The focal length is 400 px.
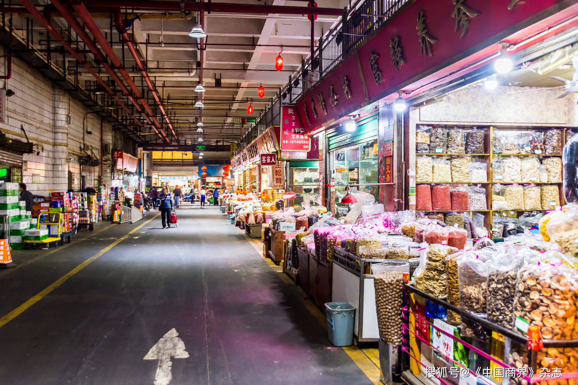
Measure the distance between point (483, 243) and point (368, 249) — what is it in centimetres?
119

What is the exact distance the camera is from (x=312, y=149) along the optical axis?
13.8 meters

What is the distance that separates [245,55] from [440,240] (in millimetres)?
12341

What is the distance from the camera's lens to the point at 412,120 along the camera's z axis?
7.04m

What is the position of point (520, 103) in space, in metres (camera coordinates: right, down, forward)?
(4.23, -1.62, 7.36)

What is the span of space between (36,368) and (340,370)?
9.40ft

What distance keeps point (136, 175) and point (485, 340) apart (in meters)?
33.7

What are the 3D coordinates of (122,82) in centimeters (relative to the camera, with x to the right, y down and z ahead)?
(-580, -382, 1403)

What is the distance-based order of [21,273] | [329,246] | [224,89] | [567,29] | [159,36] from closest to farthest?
[567,29] < [329,246] < [21,273] < [159,36] < [224,89]

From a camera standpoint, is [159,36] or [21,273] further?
[159,36]

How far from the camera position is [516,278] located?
229cm

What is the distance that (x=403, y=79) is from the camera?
5.37 m

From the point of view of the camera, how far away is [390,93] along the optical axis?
5.83 meters

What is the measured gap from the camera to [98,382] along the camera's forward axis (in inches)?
139

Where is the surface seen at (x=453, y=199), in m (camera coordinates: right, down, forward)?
(2.95, 0.13, 7.24)

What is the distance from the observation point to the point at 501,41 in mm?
3490

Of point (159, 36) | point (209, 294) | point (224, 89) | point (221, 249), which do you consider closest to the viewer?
point (209, 294)

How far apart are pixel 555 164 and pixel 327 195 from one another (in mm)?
5285

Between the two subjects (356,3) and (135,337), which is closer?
(135,337)

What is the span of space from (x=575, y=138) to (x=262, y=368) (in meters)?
3.35

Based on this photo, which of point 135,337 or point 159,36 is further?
point 159,36

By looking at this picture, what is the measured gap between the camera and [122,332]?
478 cm

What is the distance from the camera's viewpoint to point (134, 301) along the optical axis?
20.1ft
